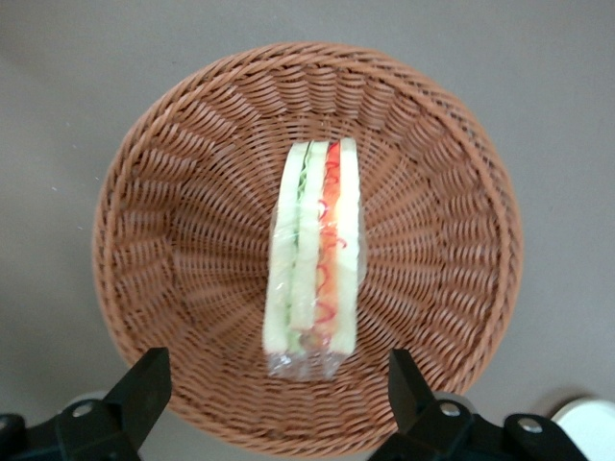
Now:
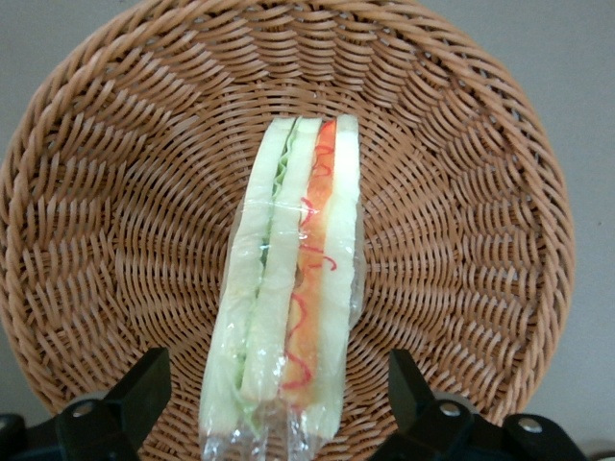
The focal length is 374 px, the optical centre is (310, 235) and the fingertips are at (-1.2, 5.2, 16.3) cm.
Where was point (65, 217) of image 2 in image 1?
[141, 225]
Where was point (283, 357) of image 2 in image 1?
[315, 304]
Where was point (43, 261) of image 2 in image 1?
[127, 259]
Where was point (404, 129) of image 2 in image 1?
[391, 145]
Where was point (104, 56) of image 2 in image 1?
[174, 108]
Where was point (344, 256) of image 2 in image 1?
[351, 238]
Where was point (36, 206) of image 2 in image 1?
[123, 217]
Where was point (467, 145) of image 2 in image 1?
[438, 155]
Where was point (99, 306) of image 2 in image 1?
[164, 294]
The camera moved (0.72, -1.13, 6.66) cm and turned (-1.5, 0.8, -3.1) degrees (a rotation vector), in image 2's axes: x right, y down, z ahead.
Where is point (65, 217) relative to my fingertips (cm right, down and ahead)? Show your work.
Same point in image 1: (141, 225)
Lens distortion: small
Without the rotation = (141, 225) rotated by (1.5, -0.8, 3.1) degrees = (135, 206)
Disparity in x = 135 - 65 = 70 px
Pixels from centre = 135 - 310 = -175 px
Depth = (focal length * move right - pixels from centre * move ahead) / disparity = (374 * 0.72 - (-175) * 6.66) / 70 = (269.28 - (-1165.5)) / 70 = 1434.78 / 70 = 20.5 cm
Right of the camera = (x - centre x) * depth / focal length = (65 - 310) * 20.5 / 374 = -13.4 cm
Down from the camera = (y - centre y) * depth / focal length = (217 - 235) * 20.5 / 374 = -1.0 cm
Offset = (right, down, depth) - fingertips = (-13.4, -1.0, 20.5) - (-1.2, 5.2, 16.3) = (-12.2, -6.2, 4.2) cm
Between the fingers? no
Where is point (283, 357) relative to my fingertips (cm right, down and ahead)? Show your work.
Same point in image 1: (315, 304)
Lens distortion: small
Without the rotation = (315, 304) rotated by (1.5, -0.8, 3.1) degrees = (306, 294)
Disparity in y = 294 - 357 = -63 px
Pixels from centre = 294 - 235 = 59 px
Depth = (focal length * move down - pixels from centre * move ahead) / disparity = (374 * (-1.13) - 59 * 6.66) / (-63) = (-422.62 - 392.94) / (-63) = -815.56 / (-63) = 12.9 cm
Right of the camera = (x - centre x) * depth / focal length = (283 - 310) * 12.9 / 374 = -0.9 cm
Down from the camera = (y - centre y) * depth / focal length = (357 - 235) * 12.9 / 374 = 4.2 cm
Offset = (right, down, depth) - fingertips = (-0.9, 4.2, 12.9) - (-1.2, 5.2, 16.3) = (0.3, -1.0, -3.4) cm
Between the fingers? maybe
